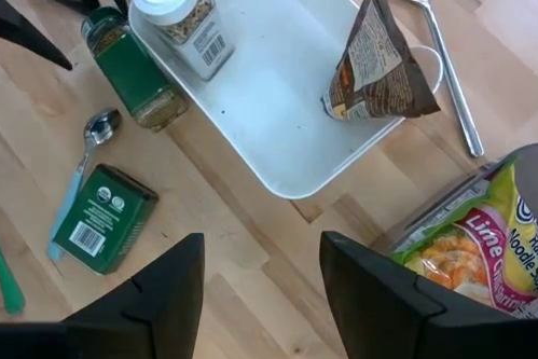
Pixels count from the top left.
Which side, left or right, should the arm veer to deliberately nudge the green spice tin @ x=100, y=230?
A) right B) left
B
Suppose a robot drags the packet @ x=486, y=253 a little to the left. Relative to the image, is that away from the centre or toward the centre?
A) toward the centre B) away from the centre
A
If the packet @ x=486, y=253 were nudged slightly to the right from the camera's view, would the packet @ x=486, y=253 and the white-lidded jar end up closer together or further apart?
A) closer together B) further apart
B
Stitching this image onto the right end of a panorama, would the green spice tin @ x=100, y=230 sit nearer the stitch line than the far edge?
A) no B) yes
B
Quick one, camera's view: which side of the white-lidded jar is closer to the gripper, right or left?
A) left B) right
B
